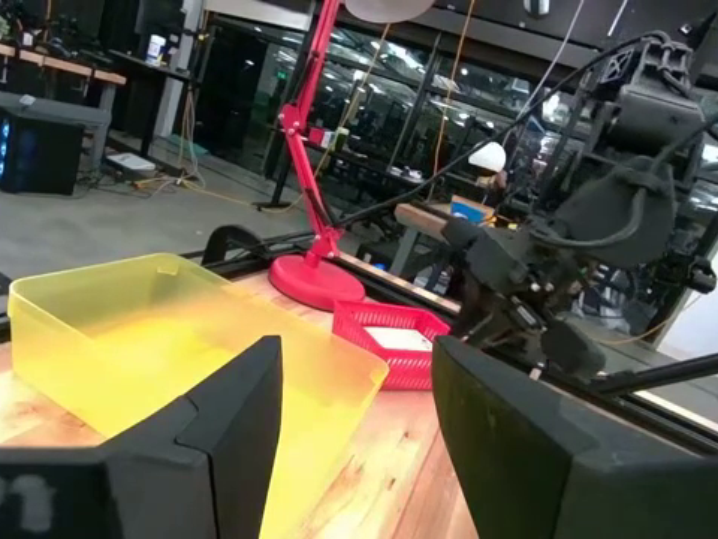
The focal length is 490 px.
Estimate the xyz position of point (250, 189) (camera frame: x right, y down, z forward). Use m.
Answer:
(-0.968, -0.707, 4.232)

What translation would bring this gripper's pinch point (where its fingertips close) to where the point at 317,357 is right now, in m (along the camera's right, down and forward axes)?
(-0.038, 0.059, 0.327)

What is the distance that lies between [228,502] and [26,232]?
2714 mm

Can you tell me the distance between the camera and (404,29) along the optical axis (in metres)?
3.675

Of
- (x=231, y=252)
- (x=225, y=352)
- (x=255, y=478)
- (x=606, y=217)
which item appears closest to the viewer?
(x=255, y=478)

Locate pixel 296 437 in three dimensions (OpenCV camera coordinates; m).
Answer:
(-0.051, 0.136, 0.388)

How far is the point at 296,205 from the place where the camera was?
172.80 inches

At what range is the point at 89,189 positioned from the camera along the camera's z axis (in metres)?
3.168

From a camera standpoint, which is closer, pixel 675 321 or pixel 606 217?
pixel 606 217

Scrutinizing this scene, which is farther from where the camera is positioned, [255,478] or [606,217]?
[606,217]

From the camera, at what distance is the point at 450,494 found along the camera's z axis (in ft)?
1.299

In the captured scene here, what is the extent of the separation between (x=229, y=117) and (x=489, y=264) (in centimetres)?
434.4

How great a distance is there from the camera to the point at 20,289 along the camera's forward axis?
1.038 ft

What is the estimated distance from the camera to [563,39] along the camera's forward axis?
356.5cm

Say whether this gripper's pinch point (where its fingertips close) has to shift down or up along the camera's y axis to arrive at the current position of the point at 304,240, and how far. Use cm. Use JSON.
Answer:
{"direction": "up", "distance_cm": 7.0}

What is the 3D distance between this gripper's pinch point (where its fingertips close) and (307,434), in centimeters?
31.3

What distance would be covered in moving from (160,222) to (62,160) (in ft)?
2.249

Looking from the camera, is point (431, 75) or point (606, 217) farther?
point (431, 75)

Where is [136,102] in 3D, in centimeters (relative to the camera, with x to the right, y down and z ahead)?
(-173.8, -130.4, 364.2)

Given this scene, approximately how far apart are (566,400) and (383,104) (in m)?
3.950

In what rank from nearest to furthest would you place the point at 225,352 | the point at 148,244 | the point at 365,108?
the point at 225,352
the point at 148,244
the point at 365,108

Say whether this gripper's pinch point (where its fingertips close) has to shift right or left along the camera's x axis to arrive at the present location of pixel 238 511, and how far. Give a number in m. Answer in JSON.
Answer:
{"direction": "left", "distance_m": 0.018}

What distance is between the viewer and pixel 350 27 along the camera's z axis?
3.750 meters

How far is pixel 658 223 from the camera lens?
1.139 feet

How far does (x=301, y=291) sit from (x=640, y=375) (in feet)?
1.565

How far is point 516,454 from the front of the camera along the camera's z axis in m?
0.072

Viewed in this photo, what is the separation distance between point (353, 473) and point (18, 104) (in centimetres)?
322.6
